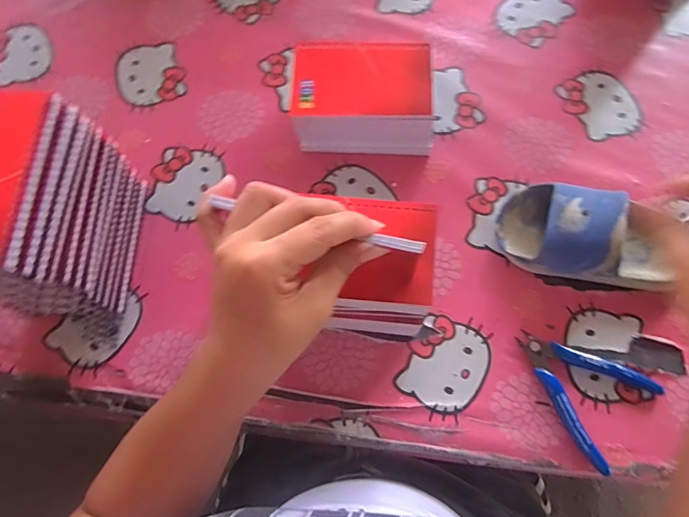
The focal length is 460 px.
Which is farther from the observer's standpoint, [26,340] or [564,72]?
[564,72]

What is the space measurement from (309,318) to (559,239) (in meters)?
0.25

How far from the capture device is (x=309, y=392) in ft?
1.31

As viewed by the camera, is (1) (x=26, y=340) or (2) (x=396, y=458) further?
(2) (x=396, y=458)

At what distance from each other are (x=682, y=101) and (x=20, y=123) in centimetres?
59.7

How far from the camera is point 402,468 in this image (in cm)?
49.2

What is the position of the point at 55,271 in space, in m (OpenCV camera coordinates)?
(-0.208, 0.009, 0.342)

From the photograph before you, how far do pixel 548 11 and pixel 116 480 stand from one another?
1.963 ft

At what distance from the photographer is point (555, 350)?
1.281ft

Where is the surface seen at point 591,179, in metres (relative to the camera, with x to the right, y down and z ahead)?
(0.244, -0.077, 0.435)

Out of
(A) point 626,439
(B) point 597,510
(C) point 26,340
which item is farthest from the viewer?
(B) point 597,510

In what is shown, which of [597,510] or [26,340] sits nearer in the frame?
[26,340]

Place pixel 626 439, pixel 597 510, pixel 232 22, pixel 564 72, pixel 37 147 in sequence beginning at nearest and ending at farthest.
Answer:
pixel 37 147 → pixel 626 439 → pixel 564 72 → pixel 232 22 → pixel 597 510

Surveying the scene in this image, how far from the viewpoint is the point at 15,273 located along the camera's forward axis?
310 millimetres

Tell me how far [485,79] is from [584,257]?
0.22m

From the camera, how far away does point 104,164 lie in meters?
0.39

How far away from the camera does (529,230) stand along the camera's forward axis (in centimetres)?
41.8

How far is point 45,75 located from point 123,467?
0.43 m

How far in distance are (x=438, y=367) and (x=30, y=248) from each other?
12.64 inches

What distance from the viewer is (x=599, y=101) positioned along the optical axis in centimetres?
46.0

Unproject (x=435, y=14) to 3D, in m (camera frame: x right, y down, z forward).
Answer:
(0.105, -0.277, 0.507)

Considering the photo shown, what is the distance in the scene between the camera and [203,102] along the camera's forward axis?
492mm

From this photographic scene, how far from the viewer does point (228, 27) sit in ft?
1.70
